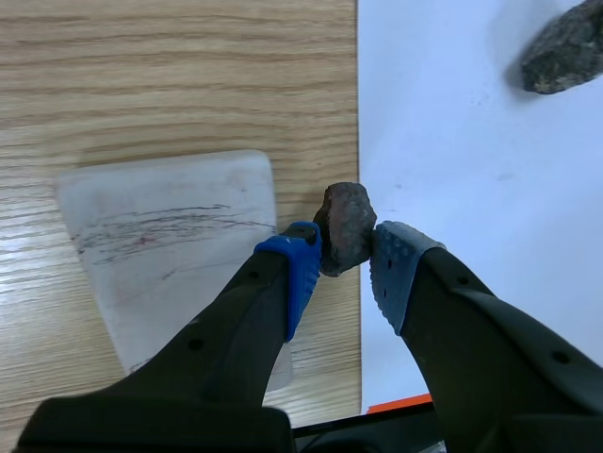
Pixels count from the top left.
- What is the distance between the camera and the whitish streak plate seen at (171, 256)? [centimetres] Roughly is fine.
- around 12 cm
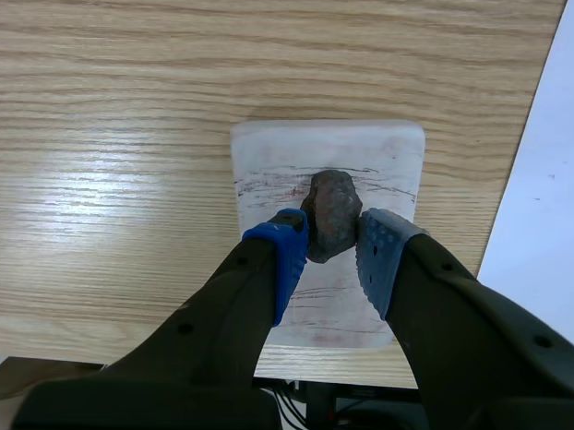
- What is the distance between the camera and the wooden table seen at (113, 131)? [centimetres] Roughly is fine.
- around 13 cm
